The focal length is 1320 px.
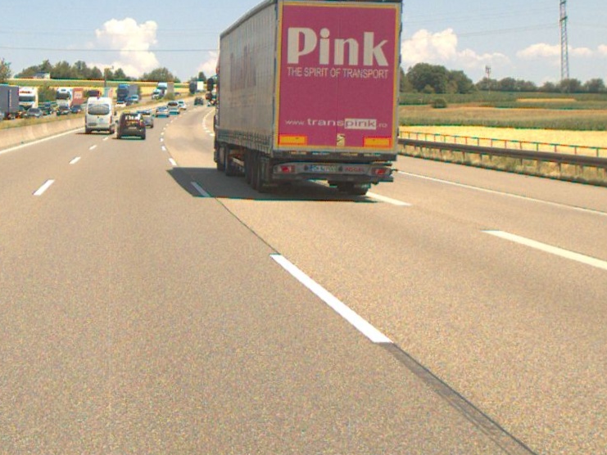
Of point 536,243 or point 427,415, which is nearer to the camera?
point 427,415

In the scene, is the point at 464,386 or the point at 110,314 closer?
the point at 464,386

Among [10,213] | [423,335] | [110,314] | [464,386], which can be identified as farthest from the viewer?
[10,213]

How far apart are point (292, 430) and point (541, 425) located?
52.5 inches

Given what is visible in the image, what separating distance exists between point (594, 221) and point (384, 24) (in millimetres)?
5642

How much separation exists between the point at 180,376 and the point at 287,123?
58.6 ft

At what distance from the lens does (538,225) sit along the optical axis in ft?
71.2

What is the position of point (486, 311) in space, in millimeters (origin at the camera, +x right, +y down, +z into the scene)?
(1528, 666, 11559)

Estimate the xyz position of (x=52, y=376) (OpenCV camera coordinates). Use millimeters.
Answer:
(-1537, 871, 8074)

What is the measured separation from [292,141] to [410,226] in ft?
18.7

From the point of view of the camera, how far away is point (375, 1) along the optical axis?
2577 cm

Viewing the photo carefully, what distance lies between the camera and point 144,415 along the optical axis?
706cm

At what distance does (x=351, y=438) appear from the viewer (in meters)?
6.74

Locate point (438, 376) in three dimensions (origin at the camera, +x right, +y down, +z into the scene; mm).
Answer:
(825, 869, 8470)

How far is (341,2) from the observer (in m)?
25.7

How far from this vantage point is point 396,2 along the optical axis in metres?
25.8

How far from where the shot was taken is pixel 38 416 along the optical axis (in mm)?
6947

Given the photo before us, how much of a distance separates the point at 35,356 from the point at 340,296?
4.06 m

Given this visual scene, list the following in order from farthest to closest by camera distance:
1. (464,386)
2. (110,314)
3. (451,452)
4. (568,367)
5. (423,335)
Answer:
(110,314), (423,335), (568,367), (464,386), (451,452)

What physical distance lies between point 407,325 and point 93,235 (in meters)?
8.23

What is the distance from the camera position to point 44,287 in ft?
39.9

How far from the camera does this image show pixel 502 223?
21732 millimetres

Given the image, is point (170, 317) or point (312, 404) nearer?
point (312, 404)
